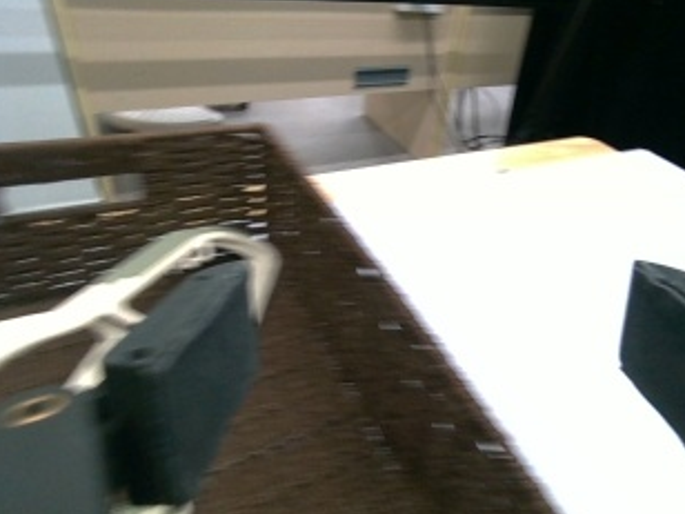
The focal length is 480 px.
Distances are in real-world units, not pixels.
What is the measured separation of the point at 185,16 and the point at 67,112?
1.274 feet

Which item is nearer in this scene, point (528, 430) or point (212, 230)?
point (528, 430)

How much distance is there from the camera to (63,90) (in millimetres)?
1250

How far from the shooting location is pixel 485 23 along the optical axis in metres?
1.618

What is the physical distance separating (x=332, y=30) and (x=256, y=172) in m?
1.238

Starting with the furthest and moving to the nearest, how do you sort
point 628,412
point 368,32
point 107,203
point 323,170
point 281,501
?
point 323,170, point 368,32, point 107,203, point 628,412, point 281,501

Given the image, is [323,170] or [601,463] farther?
[323,170]

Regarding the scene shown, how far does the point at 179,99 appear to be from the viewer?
1.414 metres

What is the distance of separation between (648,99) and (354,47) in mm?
858

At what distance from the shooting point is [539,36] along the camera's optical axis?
138.1 cm

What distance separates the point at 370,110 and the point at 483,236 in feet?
6.039

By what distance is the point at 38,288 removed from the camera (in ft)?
1.191

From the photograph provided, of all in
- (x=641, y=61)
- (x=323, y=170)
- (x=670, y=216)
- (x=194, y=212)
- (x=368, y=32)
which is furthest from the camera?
(x=323, y=170)

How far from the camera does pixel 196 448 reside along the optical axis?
2.83 inches

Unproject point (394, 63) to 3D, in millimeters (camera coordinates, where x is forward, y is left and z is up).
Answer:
(1594, -176, 645)

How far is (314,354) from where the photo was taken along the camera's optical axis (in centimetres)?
33.8

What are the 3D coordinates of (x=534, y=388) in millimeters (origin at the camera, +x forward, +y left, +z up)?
(330, -136, -93)

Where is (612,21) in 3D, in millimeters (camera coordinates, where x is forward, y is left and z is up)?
(1211, -716, 626)

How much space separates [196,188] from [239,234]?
0.171 ft

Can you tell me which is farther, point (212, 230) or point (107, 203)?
point (212, 230)

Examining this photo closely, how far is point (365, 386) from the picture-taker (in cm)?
28.9

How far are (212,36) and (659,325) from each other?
4.830 feet

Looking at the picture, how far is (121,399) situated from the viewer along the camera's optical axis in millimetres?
65
